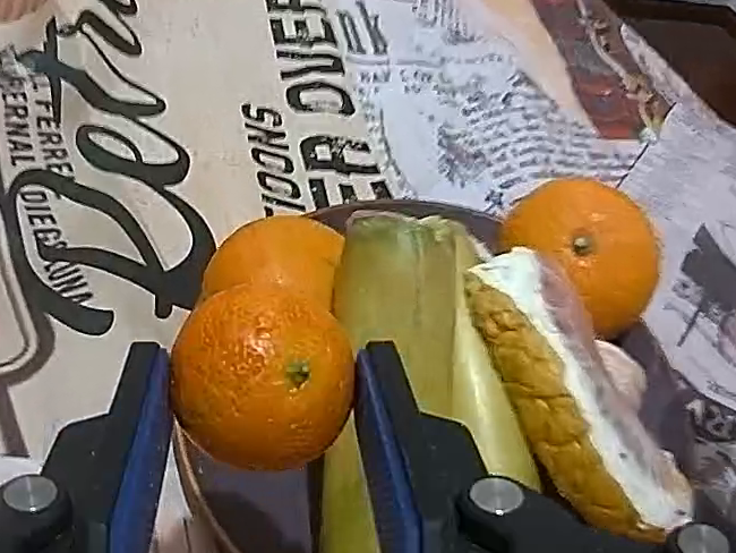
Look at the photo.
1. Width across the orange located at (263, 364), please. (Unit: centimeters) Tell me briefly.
3.0 centimeters wide.
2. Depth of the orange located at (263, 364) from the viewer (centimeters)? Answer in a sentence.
The depth is 10.8 centimeters.
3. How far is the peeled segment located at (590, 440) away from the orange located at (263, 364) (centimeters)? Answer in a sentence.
They're about 12.6 centimeters apart.
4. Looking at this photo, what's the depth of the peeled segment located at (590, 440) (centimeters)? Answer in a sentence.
I'd say 17.8 centimeters.
